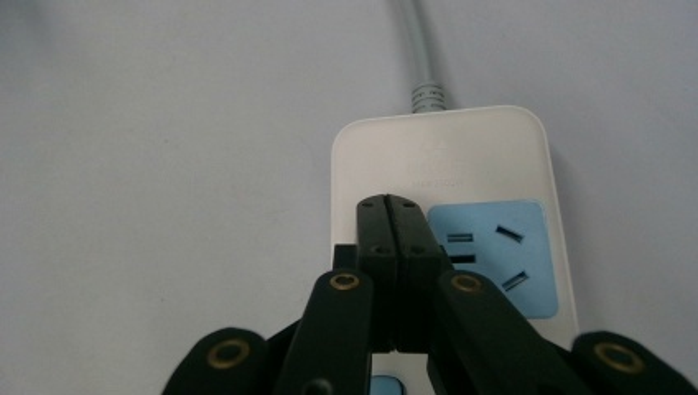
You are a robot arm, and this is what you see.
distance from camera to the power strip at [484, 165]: 112 mm
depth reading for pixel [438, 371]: 68 mm
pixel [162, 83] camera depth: 186 mm
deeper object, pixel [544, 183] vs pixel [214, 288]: pixel [214, 288]
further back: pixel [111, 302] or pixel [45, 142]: pixel [45, 142]
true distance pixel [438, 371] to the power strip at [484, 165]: 67 mm
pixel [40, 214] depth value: 182 mm
